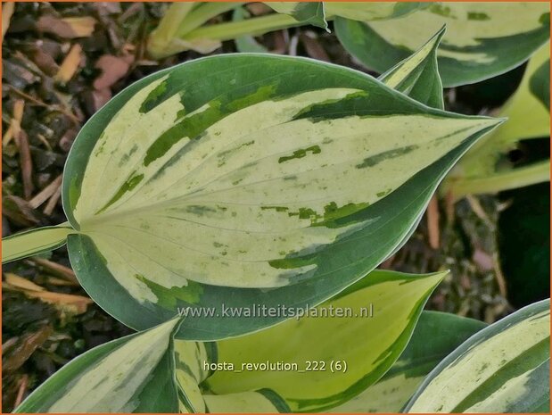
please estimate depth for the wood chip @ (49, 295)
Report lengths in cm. 32.4
